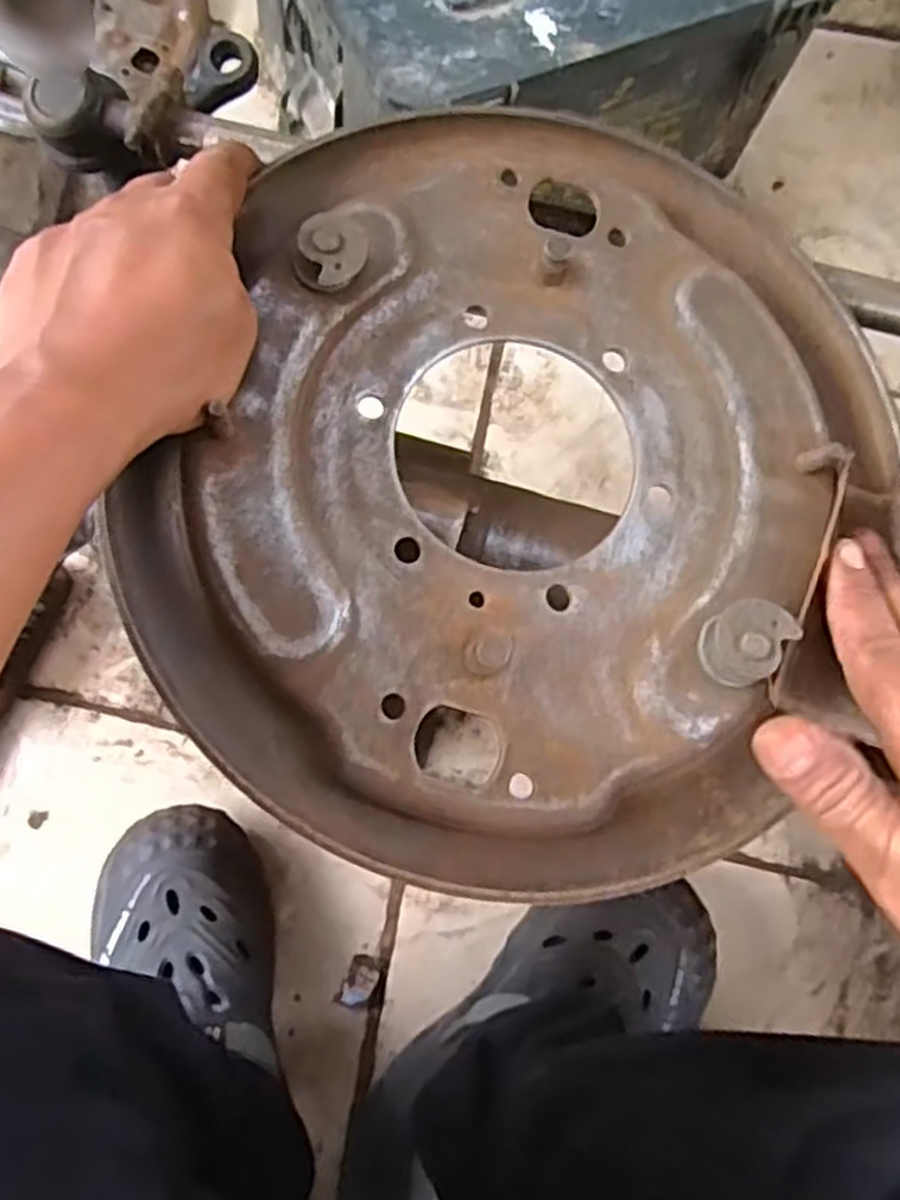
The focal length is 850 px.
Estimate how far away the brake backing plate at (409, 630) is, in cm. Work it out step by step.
Edges: (109, 489), (899, 489)
Physical size ≈ 30.0 cm
Size in pixels = 899 − 109 = 790 px
Depth = focal length × physical size ÷ size in pixels = 850 × 30.0 ÷ 790 = 32.3 cm
